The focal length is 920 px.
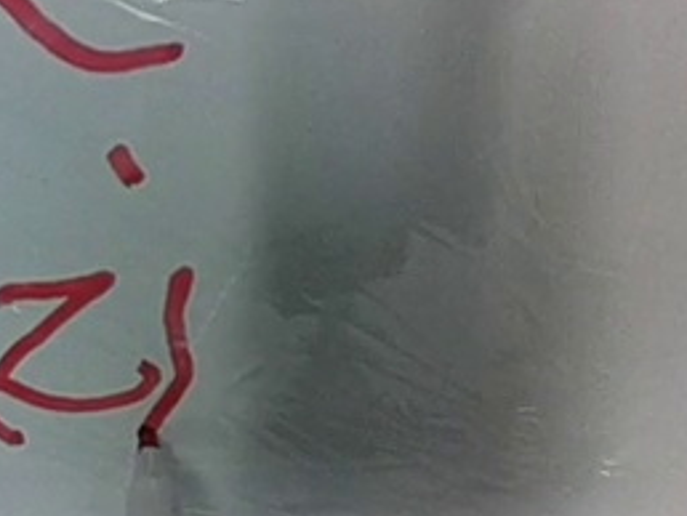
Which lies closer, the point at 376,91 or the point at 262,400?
the point at 376,91

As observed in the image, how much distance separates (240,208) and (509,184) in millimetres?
37

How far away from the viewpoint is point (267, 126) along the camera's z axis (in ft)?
0.39

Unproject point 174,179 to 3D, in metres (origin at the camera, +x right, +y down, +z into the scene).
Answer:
(-0.023, -0.011, 0.121)

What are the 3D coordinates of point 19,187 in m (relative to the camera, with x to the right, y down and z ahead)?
(-0.044, -0.010, 0.121)

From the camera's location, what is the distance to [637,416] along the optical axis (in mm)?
141

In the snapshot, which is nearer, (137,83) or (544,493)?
(137,83)

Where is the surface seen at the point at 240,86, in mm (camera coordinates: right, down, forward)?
(-13, -22, 116)

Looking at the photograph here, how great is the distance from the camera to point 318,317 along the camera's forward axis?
0.13m

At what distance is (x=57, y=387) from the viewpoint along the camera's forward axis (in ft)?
0.45

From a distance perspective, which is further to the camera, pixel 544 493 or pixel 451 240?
pixel 544 493

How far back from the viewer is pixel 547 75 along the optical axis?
0.383ft

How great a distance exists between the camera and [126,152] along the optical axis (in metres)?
0.12

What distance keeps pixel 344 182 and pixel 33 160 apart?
0.04 metres

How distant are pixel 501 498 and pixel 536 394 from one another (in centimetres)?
2.1

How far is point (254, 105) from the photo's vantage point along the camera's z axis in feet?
0.38

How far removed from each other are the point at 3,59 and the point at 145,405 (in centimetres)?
5.7

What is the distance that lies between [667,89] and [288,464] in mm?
80

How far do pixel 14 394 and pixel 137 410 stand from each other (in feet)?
0.07

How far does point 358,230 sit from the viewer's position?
126 mm

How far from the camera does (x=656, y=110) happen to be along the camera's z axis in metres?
0.12
